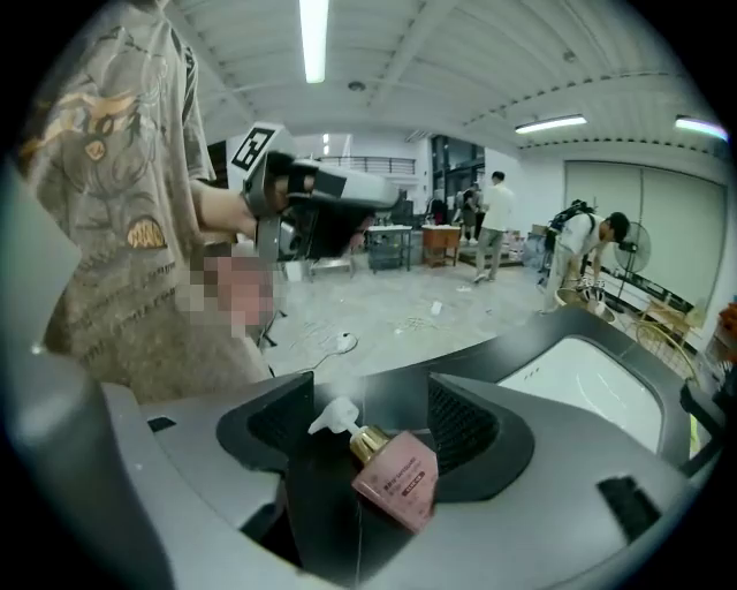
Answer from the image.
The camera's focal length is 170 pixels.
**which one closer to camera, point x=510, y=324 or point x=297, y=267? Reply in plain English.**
Going with point x=510, y=324.

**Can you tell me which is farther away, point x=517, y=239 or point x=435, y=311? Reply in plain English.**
Point x=517, y=239.

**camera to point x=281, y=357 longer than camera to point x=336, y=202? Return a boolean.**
true

